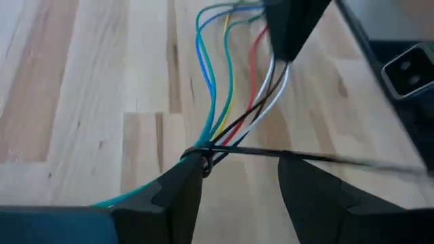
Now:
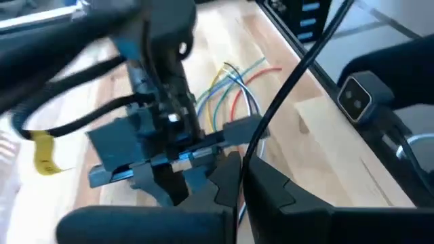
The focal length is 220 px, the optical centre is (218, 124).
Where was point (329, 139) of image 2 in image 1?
[367, 110]
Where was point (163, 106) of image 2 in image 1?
moved
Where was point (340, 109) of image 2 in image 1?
[379, 81]
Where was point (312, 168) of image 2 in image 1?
[352, 137]
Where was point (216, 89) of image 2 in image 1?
[244, 12]
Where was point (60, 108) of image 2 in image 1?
out of view
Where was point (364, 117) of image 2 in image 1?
[412, 95]
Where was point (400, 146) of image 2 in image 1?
out of view
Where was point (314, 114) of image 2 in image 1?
[354, 78]
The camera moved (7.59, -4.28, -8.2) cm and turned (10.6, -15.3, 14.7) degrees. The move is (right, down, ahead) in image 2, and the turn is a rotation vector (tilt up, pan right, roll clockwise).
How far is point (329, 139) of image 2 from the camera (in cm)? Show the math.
In image 1: (367, 110)
Lens distortion: small
With the camera's turn undone = (367, 110) rotated by (-10.6, 15.3, -14.7) degrees = (465, 97)
Shift in x = 465 - 329 = 136 px
Pixels from centre = 465 - 218 = 247 px
Depth = (focal length * move right - pixels from centre * move ahead) / shift = (220 * 7.59 - 247 * (-8.2)) / 136 = (1669.8 - (-2025.4)) / 136 = 3695.2 / 136 = 27.2 cm
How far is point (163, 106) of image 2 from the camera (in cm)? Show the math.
In image 1: it moved, so can't triangulate
Depth ~ 16.1 cm
